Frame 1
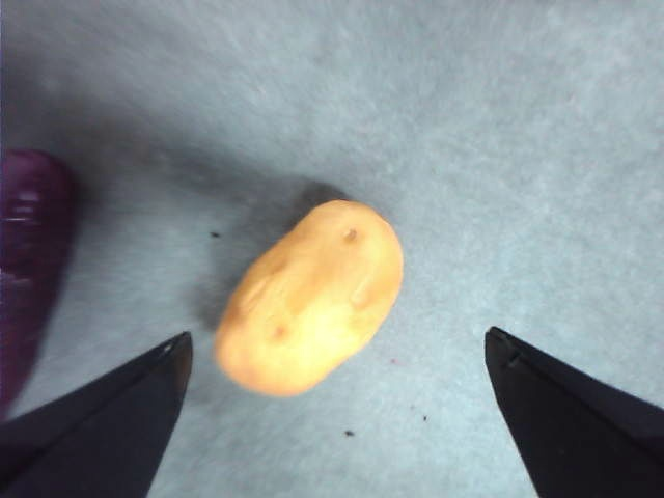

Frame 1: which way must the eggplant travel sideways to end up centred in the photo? right
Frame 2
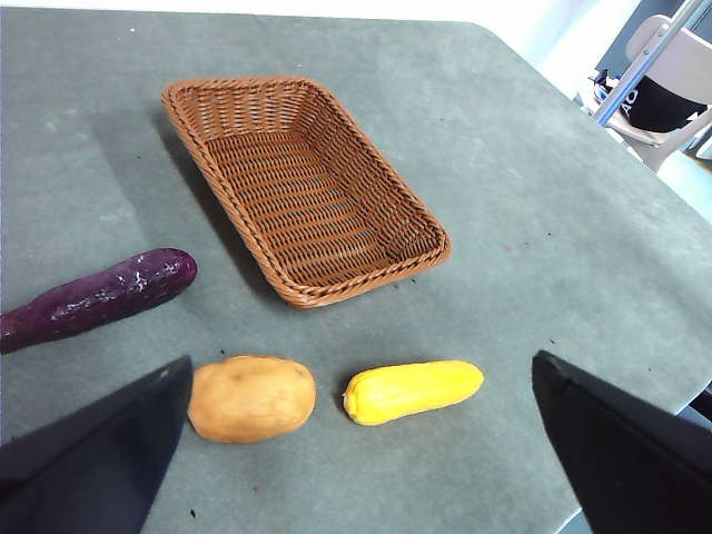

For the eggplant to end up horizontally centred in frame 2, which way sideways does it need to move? right
